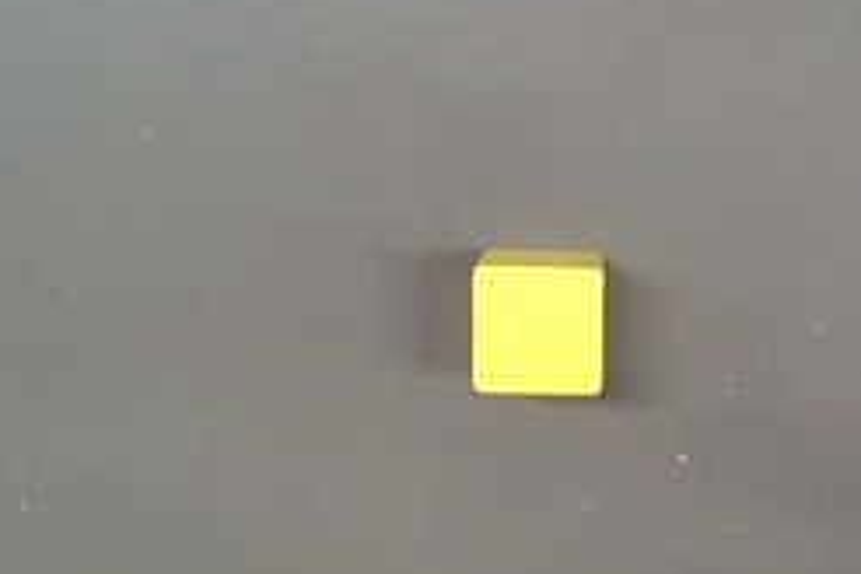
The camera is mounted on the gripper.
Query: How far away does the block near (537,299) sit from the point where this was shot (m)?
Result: 0.508 meters, roughly.
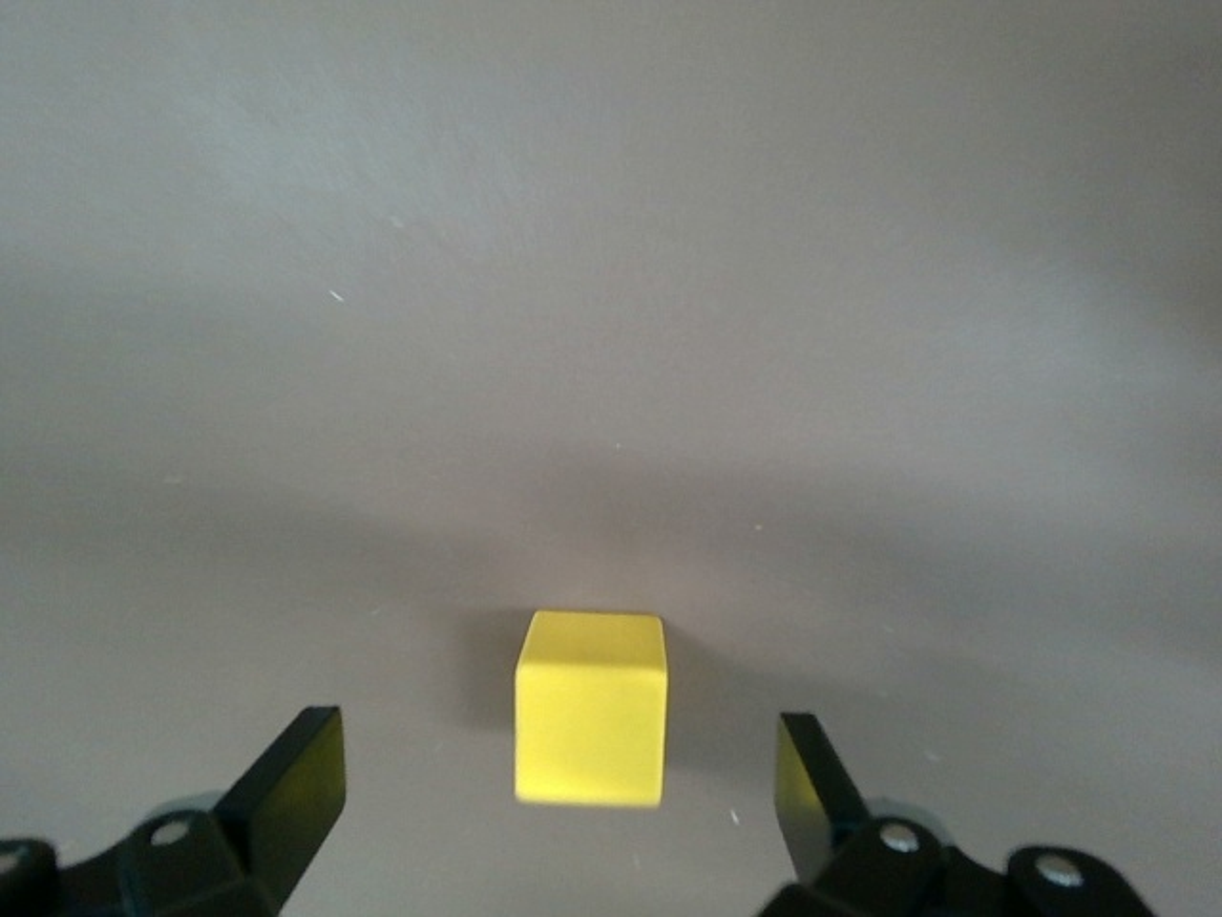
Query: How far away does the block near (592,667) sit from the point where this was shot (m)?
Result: 0.229 meters, roughly.
